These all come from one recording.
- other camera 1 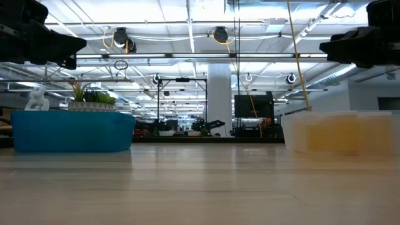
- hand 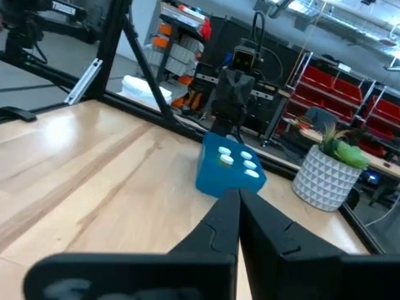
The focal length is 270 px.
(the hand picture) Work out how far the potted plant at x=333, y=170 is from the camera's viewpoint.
60.9 centimeters

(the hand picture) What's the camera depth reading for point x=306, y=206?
62.6 centimeters

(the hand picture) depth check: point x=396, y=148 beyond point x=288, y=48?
No

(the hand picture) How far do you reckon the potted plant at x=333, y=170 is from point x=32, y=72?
82.8 centimeters

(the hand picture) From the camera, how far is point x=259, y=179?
48.6 centimeters

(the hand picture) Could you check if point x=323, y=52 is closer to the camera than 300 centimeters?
No

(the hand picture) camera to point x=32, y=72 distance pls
75.8 centimeters

